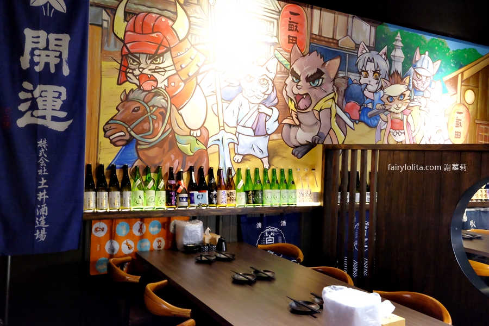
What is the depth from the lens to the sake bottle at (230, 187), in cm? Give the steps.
Edges: (229, 167), (232, 206)
Actual size across the view ≈ 30.0 cm
Apparent size = sqrt((232 - 229)^2 + (206 - 167)^2) = 39 px
Focal length ≈ 420 px
Depth = focal length * actual size / apparent size = 420 * 30.0 / 39 = 323.1 cm
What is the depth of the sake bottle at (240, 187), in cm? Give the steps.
Edges: (239, 167), (240, 206)
Actual size across the view ≈ 29.9 cm
Apparent size = sqrt((240 - 239)^2 + (206 - 167)^2) = 39 px
Depth = focal length * actual size / apparent size = 420 * 29.9 / 39 = 322.0 cm
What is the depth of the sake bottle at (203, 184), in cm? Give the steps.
Edges: (201, 166), (203, 205)
Actual size across the view ≈ 28.8 cm
Apparent size = sqrt((203 - 201)^2 + (205 - 166)^2) = 39 px
Depth = focal length * actual size / apparent size = 420 * 28.8 / 39 = 310.2 cm
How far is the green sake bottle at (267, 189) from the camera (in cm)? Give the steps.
Edges: (266, 168), (267, 205)
Actual size across the view ≈ 29.9 cm
Apparent size = sqrt((267 - 266)^2 + (205 - 168)^2) = 37 px
Depth = focal length * actual size / apparent size = 420 * 29.9 / 37 = 339.4 cm
